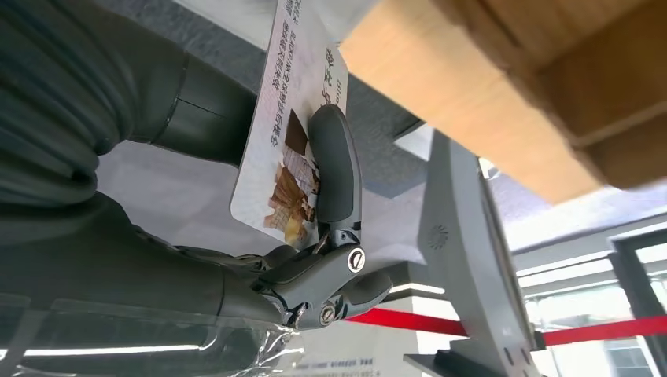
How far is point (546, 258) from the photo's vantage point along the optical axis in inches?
115.27

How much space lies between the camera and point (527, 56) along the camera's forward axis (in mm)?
174

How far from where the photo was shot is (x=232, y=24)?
19.2cm

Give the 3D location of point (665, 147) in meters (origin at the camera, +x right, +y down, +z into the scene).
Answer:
(0.145, -0.020, 0.147)

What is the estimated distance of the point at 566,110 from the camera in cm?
16.0

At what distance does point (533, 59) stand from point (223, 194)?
6.336ft

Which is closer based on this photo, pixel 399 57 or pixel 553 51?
pixel 553 51

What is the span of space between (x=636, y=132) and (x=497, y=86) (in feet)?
0.468

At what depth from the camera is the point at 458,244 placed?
3.773 feet

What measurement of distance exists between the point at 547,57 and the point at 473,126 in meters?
0.156

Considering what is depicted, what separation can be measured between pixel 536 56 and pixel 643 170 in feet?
0.242

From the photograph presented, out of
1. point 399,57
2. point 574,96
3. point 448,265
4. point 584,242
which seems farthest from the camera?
point 584,242

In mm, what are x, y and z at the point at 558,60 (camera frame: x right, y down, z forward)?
(115, -68, 172)

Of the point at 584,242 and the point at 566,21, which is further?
the point at 584,242

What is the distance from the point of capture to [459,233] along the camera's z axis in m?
1.162

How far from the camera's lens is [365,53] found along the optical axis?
251 millimetres

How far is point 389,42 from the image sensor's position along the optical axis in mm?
244

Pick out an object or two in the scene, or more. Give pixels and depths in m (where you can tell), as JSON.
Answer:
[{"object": "ID card", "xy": [292, 126]}, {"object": "wooden tray", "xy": [503, 94], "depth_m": 0.292}]
